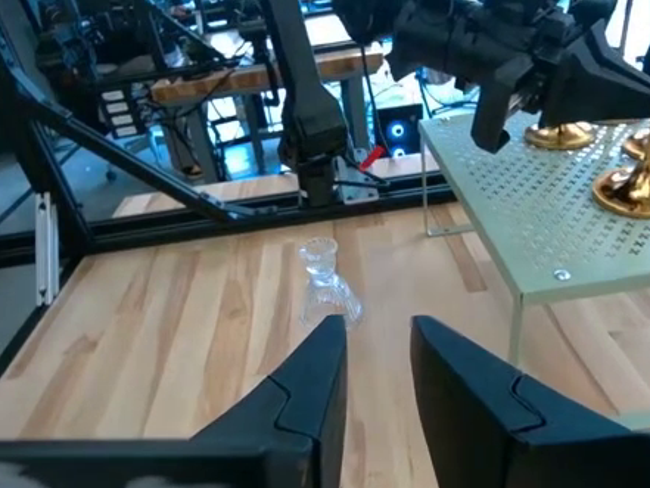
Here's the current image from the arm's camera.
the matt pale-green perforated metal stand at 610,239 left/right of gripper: right
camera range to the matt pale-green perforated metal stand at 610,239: 32 centimetres
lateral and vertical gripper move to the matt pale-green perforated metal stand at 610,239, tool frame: right: 17 centimetres; down: 4 centimetres
